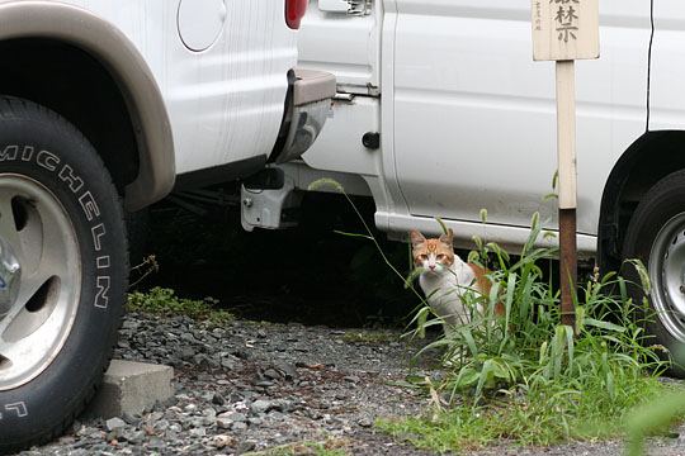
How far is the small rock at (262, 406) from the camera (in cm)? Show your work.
Edges: (250, 406), (271, 406)
Actual span ≈ 7.1 cm
Span in the image = 271 − 250 = 21 px
Focal length ≈ 2140 px
Depth = focal length × actual span ÷ span in the image = 2140 × 7.1 ÷ 21 = 723.5 cm
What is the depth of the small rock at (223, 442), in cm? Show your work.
Edges: (212, 441), (234, 441)
Actual span ≈ 6.4 cm
Span in the image = 234 − 212 = 22 px
Depth = focal length × actual span ÷ span in the image = 2140 × 6.4 ÷ 22 = 622.5 cm
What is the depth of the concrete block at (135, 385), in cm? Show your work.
Edges: (97, 392), (174, 392)
Actual span ≈ 24.7 cm
Span in the image = 174 − 97 = 77 px
Depth = focal length × actual span ÷ span in the image = 2140 × 24.7 ÷ 77 = 686.5 cm
